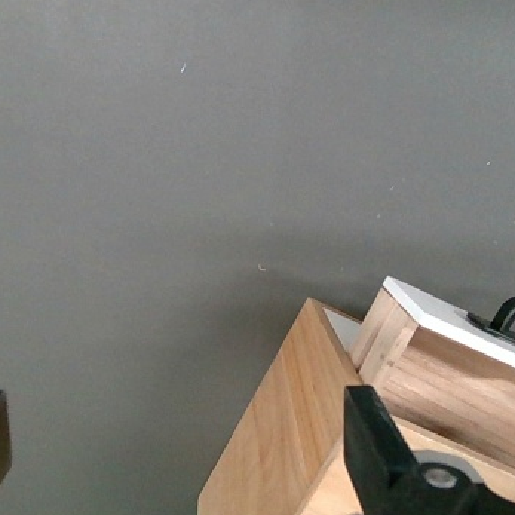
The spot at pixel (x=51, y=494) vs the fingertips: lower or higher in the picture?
Lower
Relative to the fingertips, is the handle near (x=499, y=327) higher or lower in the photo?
Higher
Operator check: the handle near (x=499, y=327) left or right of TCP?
Right
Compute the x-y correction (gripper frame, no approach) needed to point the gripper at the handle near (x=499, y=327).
0.216 m to the right and 0.046 m down
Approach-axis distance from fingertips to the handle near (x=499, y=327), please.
About 0.248 m
